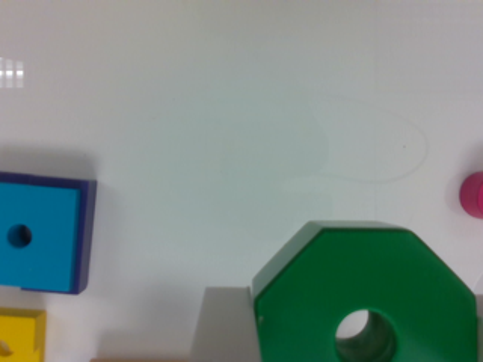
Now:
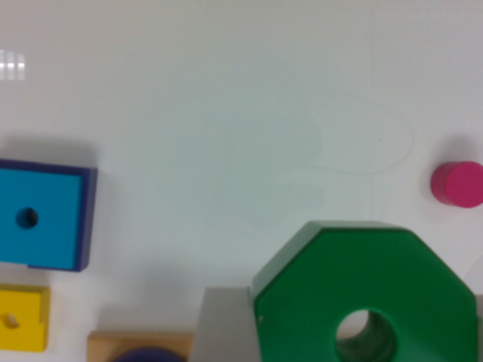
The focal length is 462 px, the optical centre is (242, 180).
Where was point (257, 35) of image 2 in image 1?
[269, 37]
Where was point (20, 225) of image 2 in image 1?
[12, 244]
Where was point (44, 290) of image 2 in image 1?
[39, 314]
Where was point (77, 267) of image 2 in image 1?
[75, 289]
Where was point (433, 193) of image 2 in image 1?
[464, 207]
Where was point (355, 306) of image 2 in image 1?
on the gripper
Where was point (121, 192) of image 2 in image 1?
[123, 207]
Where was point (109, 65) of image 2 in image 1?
[110, 70]
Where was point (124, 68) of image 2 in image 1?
[126, 73]
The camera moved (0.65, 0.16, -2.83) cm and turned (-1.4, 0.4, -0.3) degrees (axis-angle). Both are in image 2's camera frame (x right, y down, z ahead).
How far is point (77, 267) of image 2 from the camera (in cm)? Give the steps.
In image 1: (75, 289)
Lens distortion: small
Without the rotation = (75, 289) rotated by (1.4, -0.4, 0.3) degrees = (72, 277)
Disparity in y = 277 - 267 = 10 px
Pixels from centre = 277 - 180 = 97 px
Depth = (focal length * move down - pixels from centre * move ahead) / disparity = (462 * 0.16 - 97 * (-2.83)) / 10 = (73.92 - (-274.51)) / 10 = 348.43 / 10 = 34.8 cm
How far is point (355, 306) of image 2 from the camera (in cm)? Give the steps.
In image 1: it moves with the camera, so can't triangulate
Depth by eye ≈ 11.0 cm
